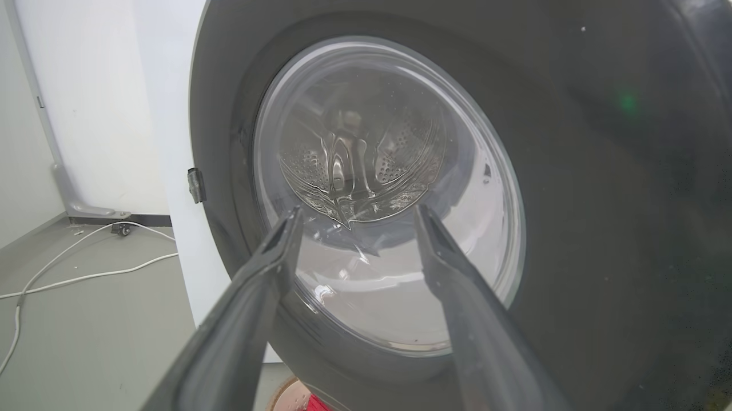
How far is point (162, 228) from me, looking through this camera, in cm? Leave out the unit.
108.8
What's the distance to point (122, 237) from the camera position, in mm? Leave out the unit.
1013
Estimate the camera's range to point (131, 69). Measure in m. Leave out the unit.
0.849
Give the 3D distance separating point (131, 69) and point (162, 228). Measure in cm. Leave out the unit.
57.6
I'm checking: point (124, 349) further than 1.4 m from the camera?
no
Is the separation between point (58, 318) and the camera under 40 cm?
no
